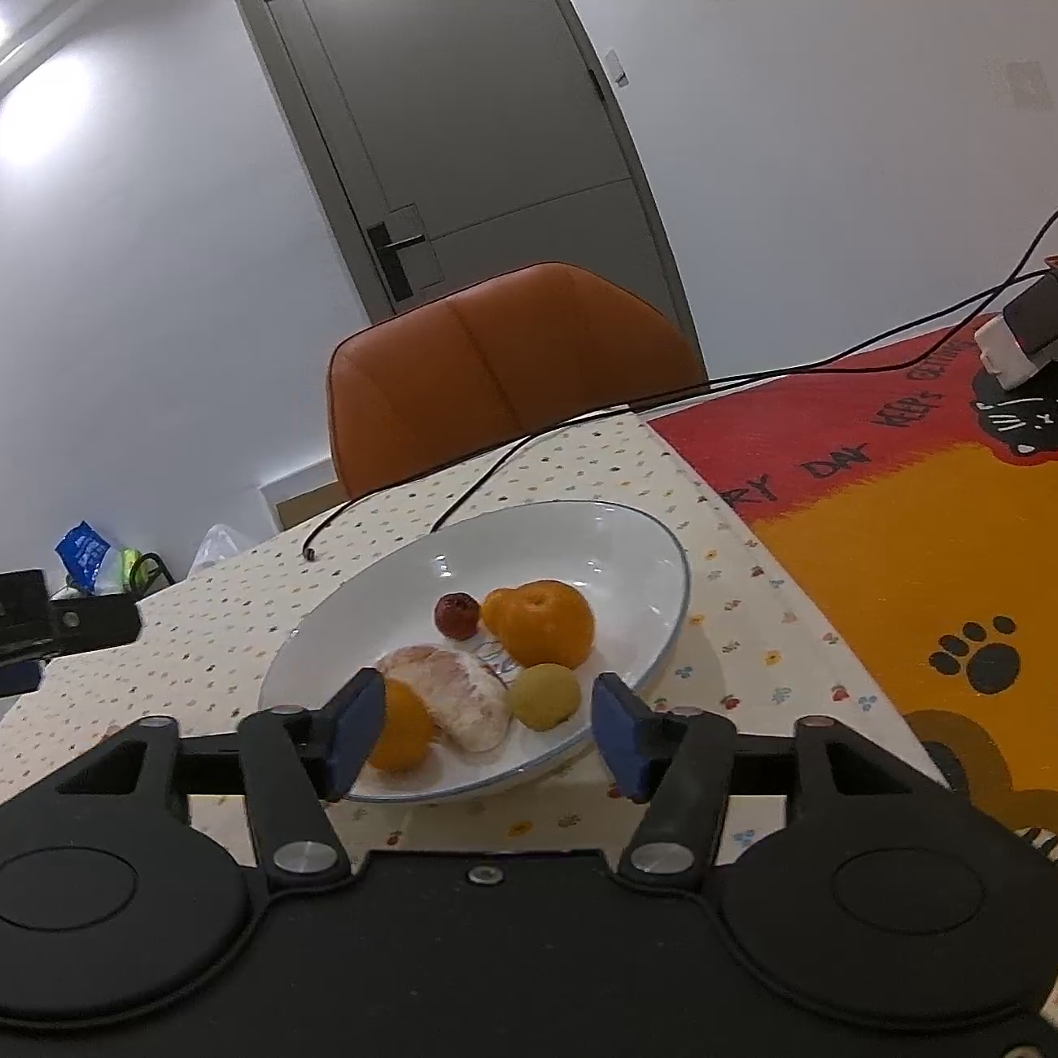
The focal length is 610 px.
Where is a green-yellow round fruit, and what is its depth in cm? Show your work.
Position in the image: (542, 696)
Opposite edges: (514, 715), (574, 675)
Apparent size = √((574 − 514)² + (715 − 675)²) = 72 px
Physical size ≈ 2.8 cm
Depth = focal length × physical size / apparent size = 610 × 2.8 / 72 = 23.7 cm
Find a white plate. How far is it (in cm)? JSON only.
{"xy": [623, 560], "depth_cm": 28.7}
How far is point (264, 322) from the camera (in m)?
1.588
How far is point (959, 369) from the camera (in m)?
0.379
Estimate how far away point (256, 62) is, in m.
1.254
